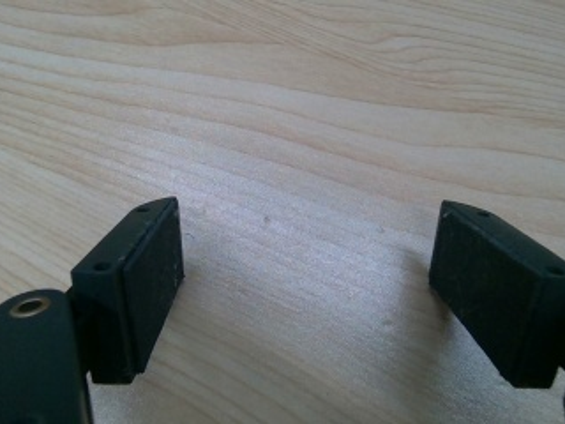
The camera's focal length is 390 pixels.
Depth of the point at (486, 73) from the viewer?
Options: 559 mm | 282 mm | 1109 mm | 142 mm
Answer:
142 mm
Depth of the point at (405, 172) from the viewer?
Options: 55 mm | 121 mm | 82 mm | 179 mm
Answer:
121 mm
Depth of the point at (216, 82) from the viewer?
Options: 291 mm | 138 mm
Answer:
138 mm
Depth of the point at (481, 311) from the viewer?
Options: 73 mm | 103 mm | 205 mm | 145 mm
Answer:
73 mm
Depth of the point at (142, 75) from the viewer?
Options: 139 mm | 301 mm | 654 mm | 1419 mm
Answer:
139 mm
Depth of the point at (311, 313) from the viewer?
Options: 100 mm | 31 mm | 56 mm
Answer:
100 mm
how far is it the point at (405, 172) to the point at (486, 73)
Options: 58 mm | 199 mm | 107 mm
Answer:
58 mm
